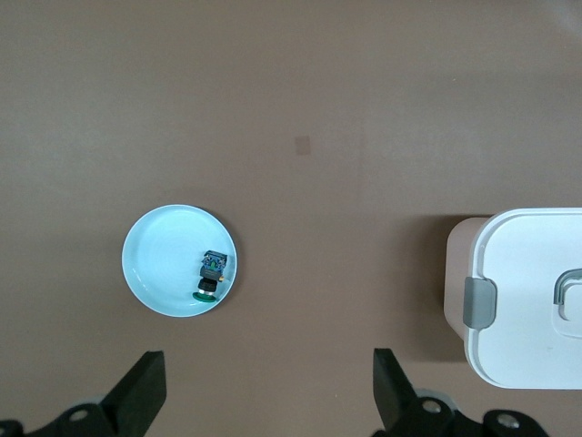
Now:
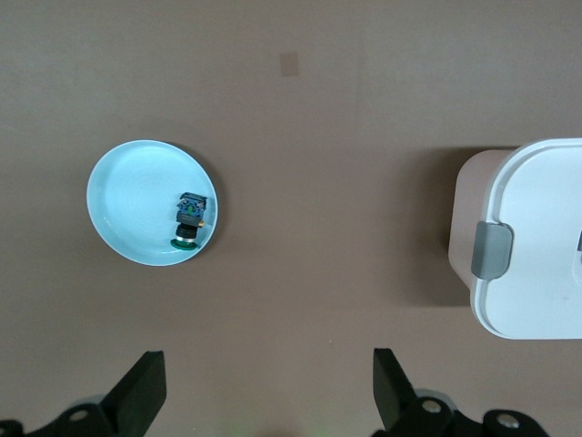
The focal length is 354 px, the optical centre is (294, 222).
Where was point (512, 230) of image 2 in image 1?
[495, 285]
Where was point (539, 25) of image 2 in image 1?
[505, 120]
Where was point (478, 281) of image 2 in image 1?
[470, 331]
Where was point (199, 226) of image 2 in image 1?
[219, 280]
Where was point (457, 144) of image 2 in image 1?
[446, 212]
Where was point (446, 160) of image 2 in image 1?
[436, 226]
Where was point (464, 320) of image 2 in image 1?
[463, 374]
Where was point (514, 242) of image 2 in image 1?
[498, 295]
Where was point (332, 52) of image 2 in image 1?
[338, 136]
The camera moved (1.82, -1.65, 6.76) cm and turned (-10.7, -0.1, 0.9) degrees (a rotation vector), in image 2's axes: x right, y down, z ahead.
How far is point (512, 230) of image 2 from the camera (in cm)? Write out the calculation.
Match in image 1: (495, 285)
Lens distortion: small
Corrected for the turn = (495, 285) rotated by (10.7, 0.1, -0.9) degrees = (493, 215)
Shift in x = 493 − 512 = -19 px
Pixels from centre = 493 − 294 = 199 px
Depth = (focal length × move right − pixels from centre × move ahead) / shift = (354 × 1.82 − 199 × 6.76) / (-19) = (644.28 − 1345.24) / (-19) = -700.96 / (-19) = 36.9 cm
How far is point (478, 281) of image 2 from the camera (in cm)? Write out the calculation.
Match in image 1: (470, 331)
Lens distortion: small
Corrected for the turn = (470, 331) rotated by (10.7, 0.1, -0.9) degrees = (465, 259)
Shift in y = 259 − 281 = -22 px
Pixels from centre = 259 − 222 = 37 px
Depth = (focal length × move down − pixels from centre × move ahead) / shift = (354 × (-1.65) − 37 × 6.76) / (-22) = (-584.1 − 250.12) / (-22) = -834.22 / (-22) = 37.9 cm
